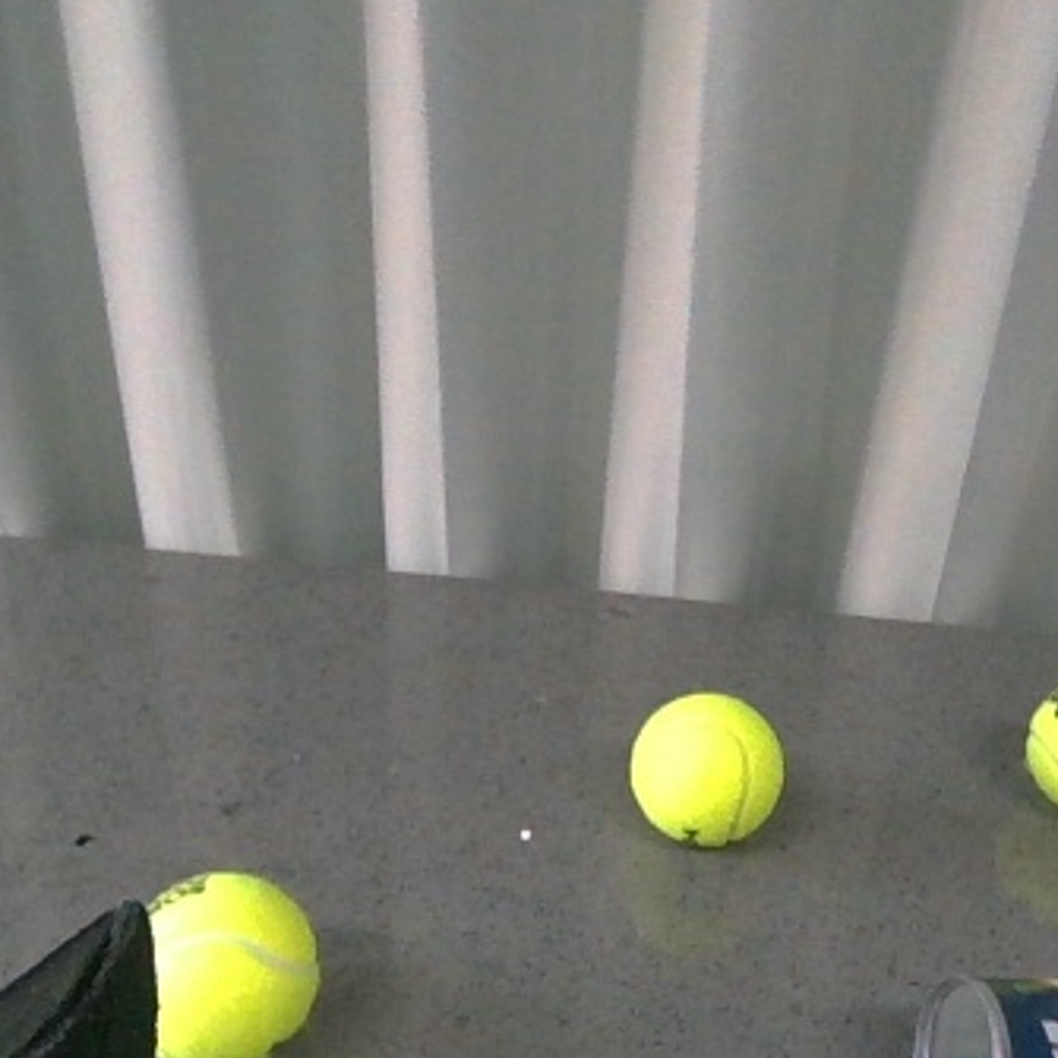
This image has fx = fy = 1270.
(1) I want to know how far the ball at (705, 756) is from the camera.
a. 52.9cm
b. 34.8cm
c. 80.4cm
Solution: a.
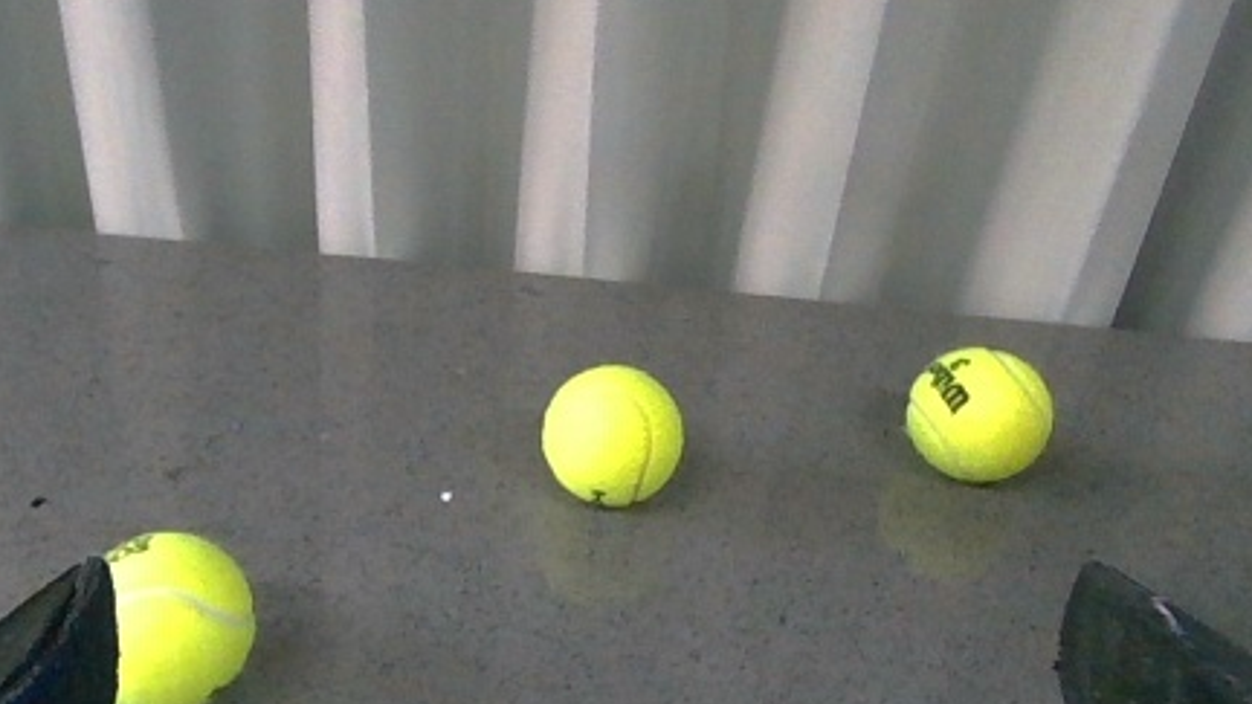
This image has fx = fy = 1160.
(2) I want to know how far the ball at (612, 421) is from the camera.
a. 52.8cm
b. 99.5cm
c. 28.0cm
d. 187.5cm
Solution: a.
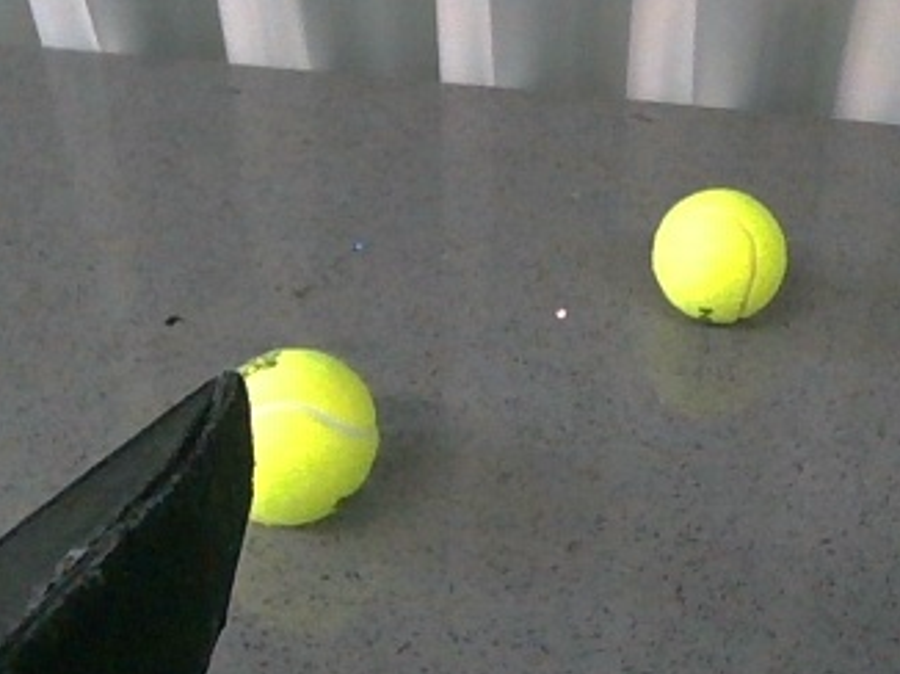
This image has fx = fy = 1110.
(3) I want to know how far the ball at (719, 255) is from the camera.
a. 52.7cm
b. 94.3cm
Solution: a.
